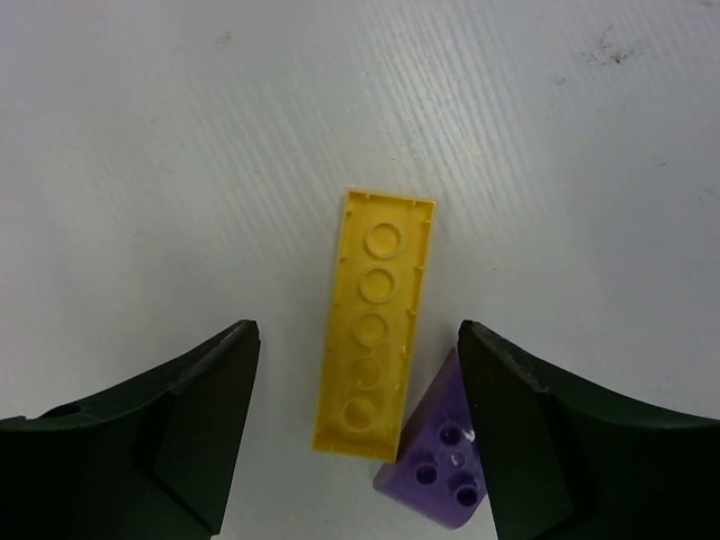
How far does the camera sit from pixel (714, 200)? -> roughly 15.7 cm
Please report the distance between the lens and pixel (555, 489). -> roughly 7.4 cm
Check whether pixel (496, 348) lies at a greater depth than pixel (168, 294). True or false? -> false
